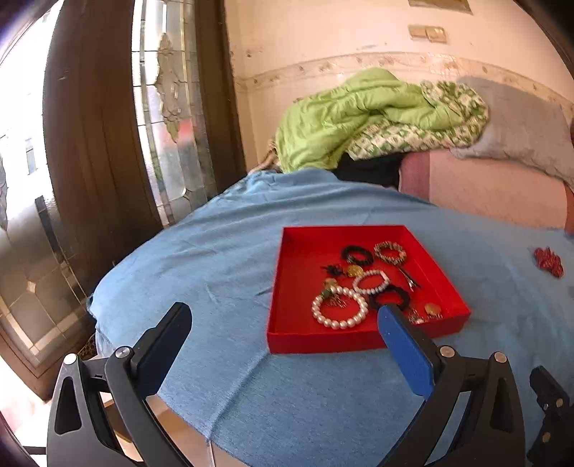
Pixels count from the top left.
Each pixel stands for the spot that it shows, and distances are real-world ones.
Operator: Please estimate how far the spot at column 226, row 296 lies from the spot at column 168, row 382. Tell me briefly.
Robot: It's about 14.8cm.
Operator: What distance separates the spot at column 226, row 296 from the camera? Tell me briefly.
Robot: 29.9cm.
Operator: Give me the range from the camera to the spot at column 168, row 382. Tell me briefly.
Robot: Close to 18.3cm.
